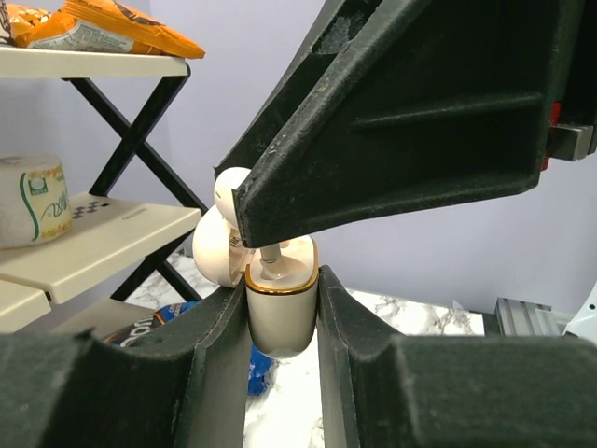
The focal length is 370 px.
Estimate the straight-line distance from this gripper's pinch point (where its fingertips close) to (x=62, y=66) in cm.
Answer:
30.7

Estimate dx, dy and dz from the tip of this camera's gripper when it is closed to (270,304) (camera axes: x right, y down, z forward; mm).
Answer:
(-2, 3, -44)

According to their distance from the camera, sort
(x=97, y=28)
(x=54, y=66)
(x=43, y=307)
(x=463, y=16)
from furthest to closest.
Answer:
(x=97, y=28) > (x=43, y=307) > (x=54, y=66) > (x=463, y=16)

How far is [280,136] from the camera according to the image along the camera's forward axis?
0.085 m

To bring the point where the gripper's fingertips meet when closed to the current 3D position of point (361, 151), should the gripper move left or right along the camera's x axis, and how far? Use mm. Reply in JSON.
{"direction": "right", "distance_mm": 21}

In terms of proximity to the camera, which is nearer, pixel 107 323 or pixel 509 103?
pixel 509 103

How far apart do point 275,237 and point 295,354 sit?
56 millimetres

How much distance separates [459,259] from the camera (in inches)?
27.85

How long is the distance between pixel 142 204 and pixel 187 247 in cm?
41.0

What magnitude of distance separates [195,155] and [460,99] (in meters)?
0.814

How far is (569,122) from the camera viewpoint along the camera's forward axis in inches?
3.84

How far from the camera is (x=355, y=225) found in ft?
2.493

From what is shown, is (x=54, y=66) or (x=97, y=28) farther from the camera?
(x=97, y=28)

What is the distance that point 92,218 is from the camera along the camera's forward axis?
51.9 cm

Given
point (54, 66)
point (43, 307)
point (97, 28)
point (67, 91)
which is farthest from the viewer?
point (67, 91)

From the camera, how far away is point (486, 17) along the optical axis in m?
0.085

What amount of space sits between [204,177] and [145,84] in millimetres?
230

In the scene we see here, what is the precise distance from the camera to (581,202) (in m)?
0.602

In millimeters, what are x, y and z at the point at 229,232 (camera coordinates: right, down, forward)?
(-20, 1, 103)

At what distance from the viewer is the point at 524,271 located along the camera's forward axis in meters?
0.673

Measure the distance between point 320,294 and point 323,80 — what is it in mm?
62

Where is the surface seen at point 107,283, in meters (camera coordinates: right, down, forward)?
(-0.375, 0.106, 0.704)

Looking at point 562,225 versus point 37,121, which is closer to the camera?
point 37,121

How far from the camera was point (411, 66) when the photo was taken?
0.274ft

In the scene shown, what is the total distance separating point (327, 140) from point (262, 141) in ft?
0.084

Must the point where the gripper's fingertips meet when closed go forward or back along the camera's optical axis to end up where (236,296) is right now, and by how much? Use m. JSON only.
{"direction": "back", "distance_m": 0.046}

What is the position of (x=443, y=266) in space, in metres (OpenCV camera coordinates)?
(0.283, 0.076, 0.724)
